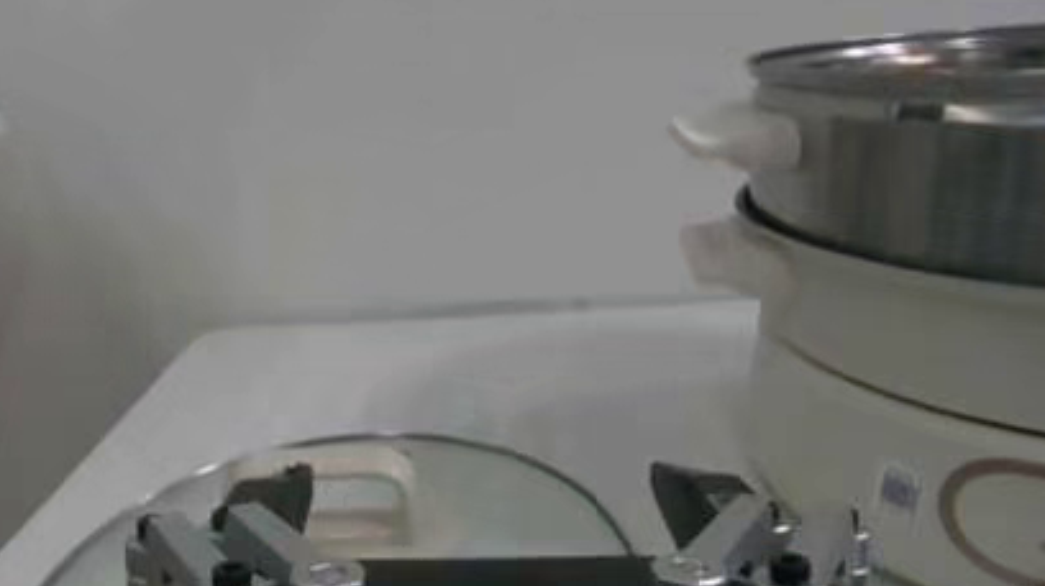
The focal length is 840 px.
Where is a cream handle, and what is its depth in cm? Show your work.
Position in the image: (736, 134)
Edge pixels: (674, 136), (800, 136)
Apparent size = 800 - 674 = 126 px
Actual size ≈ 5.3 cm
Distance from the camera = focal length · actual size / apparent size = 840 · 5.3 / 126 = 35.3 cm
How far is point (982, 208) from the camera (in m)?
0.290
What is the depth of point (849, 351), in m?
0.351
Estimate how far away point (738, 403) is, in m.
0.548
